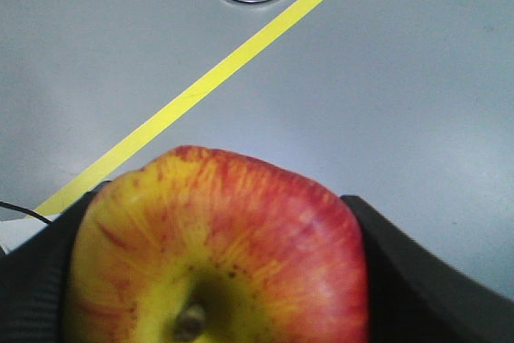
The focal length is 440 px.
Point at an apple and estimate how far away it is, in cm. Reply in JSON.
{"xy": [206, 246], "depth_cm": 9.0}
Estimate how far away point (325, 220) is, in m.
0.09
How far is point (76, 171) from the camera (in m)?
1.22
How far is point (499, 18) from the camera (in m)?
1.29
